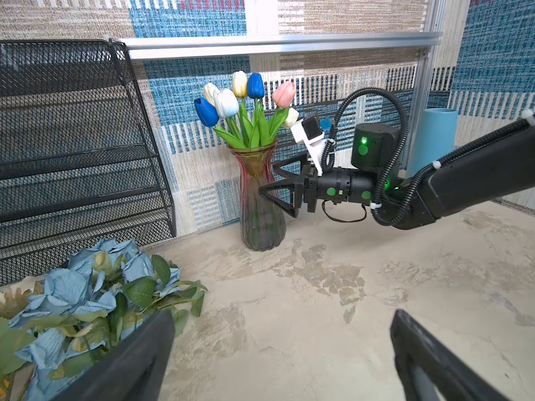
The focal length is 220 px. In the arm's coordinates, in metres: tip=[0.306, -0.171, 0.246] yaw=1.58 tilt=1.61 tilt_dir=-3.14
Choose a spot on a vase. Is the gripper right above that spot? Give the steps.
Vase: at (262, 219)
Where the gripper would land: below the image
Gap right in the image ≈ -0.042 m
Gap up in the image ≈ 0.336 m
Image right, in the arm's axes = (cos(yaw), sin(yaw)) = (cos(1.58), sin(1.58)) = (-0.009, 1.000)
Image up, in the arm's axes = (-sin(yaw), cos(yaw)) = (-1.000, -0.009)
Move = gap right × image right + gap up × image up = -0.042 × (-0.009, 1.000) + 0.336 × (-1.000, -0.009) = (-0.336, -0.045) m
Goal = tip + move = (0.306, -0.171) + (-0.336, -0.045) = (-0.030, -0.216) m
Distance to move = √((-0.336)² + (-0.045)²) = 0.339 m
Lined up (within 0.02 m)? 0.339 ≥ 0.02, so no
